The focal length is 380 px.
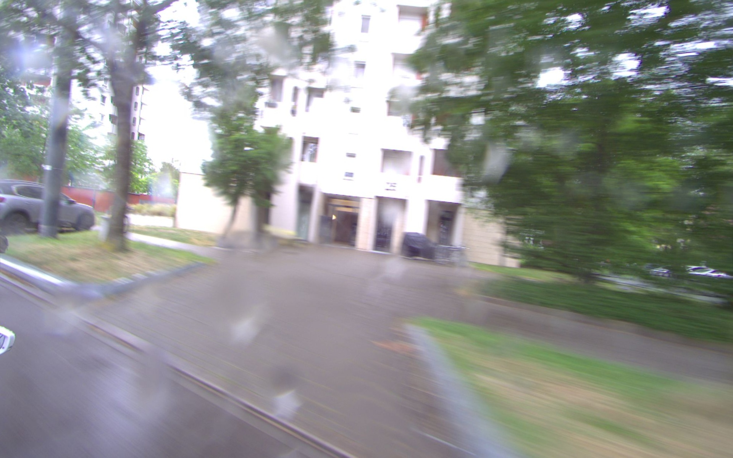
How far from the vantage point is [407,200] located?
872 inches

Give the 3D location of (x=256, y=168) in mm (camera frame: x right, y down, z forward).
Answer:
(-4526, -2748, 15284)

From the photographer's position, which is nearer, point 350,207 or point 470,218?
point 470,218

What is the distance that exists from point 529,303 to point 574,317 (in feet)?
2.94

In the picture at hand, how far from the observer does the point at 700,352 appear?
6.46 metres

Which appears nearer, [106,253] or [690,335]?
[690,335]

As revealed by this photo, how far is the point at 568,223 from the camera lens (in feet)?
28.3

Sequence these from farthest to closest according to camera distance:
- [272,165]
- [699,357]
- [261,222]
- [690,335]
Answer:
[261,222] → [272,165] → [690,335] → [699,357]

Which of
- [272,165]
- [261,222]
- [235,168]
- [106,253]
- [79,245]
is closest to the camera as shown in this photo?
[106,253]

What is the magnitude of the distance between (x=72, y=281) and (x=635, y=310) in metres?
9.94

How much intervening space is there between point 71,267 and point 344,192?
53.9 feet

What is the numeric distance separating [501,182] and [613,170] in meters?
2.67

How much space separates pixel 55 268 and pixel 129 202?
83.4 inches

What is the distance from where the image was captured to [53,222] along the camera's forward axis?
10.5 metres

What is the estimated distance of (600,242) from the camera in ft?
28.0

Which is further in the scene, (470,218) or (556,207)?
(470,218)

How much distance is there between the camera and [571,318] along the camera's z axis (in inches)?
305

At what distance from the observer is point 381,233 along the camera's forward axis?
22372 mm

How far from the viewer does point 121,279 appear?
20.8 feet

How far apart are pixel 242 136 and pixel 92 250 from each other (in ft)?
27.0

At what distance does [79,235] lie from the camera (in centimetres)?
1264

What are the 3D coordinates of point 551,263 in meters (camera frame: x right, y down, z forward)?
(3.91, 0.50, 8.04)

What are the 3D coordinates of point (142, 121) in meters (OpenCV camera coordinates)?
(-42.82, -21.48, 71.42)
